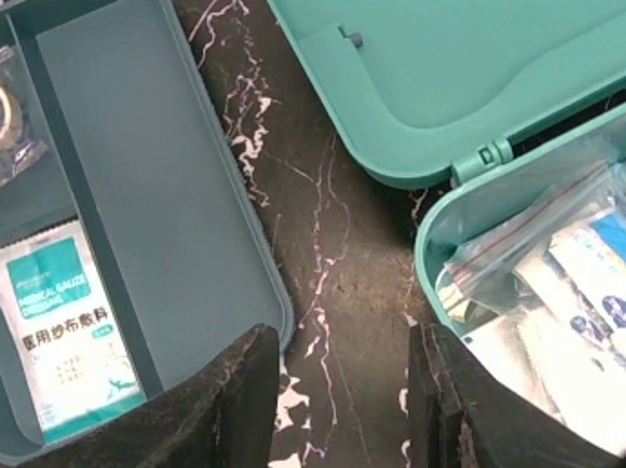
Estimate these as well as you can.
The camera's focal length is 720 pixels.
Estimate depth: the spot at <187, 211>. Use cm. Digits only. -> 36.4
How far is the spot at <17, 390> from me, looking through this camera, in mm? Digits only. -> 358
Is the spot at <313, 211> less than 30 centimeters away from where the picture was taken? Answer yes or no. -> no
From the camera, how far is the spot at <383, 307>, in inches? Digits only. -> 13.5
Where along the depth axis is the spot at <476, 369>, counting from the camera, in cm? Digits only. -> 11.0
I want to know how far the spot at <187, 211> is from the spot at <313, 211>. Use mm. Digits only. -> 63
